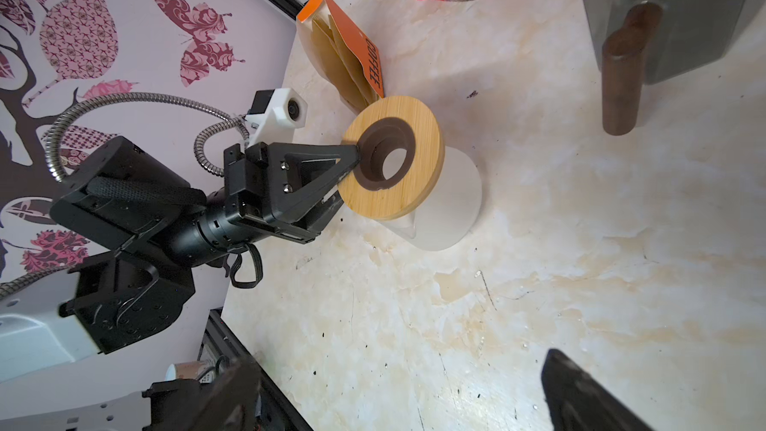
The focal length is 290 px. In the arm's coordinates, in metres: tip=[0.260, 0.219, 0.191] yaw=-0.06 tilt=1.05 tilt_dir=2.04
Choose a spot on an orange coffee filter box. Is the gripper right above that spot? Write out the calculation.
Orange coffee filter box: pixel (344, 56)
Spot straight below the gripper: (551, 342)
Gap right in the picture: about -0.174 m
Gap up in the picture: about 0.325 m
Picture right, in the arm's axes = (cos(yaw), sin(yaw)) = (cos(-0.06), sin(-0.06)) = (0.998, -0.060)
Picture up, in the arm's axes = (-sin(yaw), cos(yaw)) = (0.060, 0.998)
Move = gap right * picture right + gap up * picture up = -0.174 * (0.998, -0.060) + 0.325 * (0.060, 0.998) = (-0.154, 0.335) m
New position = tip + move = (0.260, 0.219) + (-0.154, 0.335) = (0.106, 0.554) m
Length of the move = sqrt((-0.154)^2 + 0.335^2) = 0.369 m
Lined up (within 0.02 m)? 0.369 >= 0.02, so no
